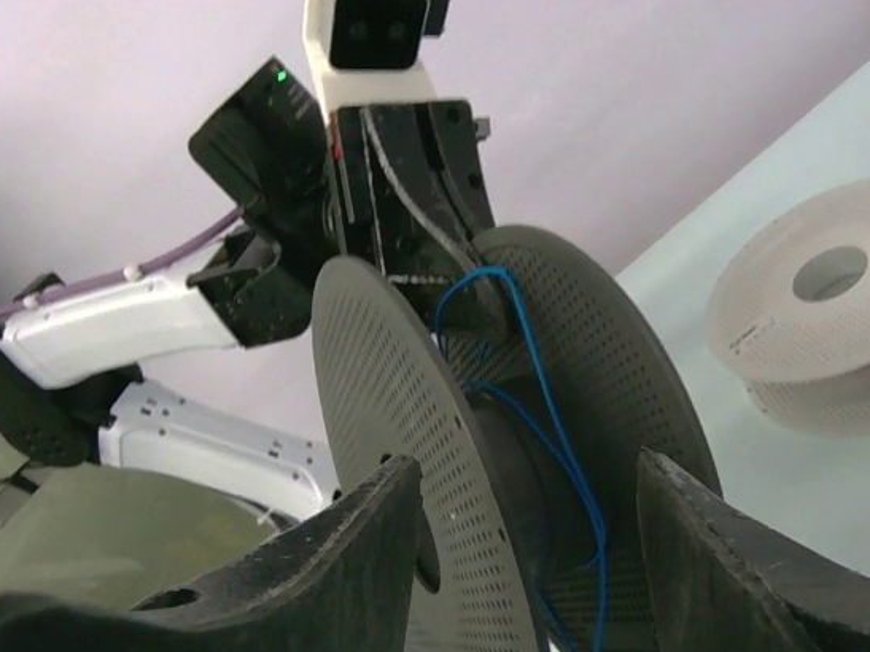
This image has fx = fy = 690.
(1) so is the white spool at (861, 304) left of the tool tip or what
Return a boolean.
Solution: False
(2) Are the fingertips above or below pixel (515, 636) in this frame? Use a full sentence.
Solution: The fingertips appear above pixel (515, 636) in the frame.
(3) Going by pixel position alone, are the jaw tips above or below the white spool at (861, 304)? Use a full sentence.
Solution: The jaw tips appear below the white spool at (861, 304) in the image.
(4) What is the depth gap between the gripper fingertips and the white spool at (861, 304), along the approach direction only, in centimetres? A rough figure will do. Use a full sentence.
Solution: The along-axis distance from the fingertips to the white spool at (861, 304) works out to 25 cm.
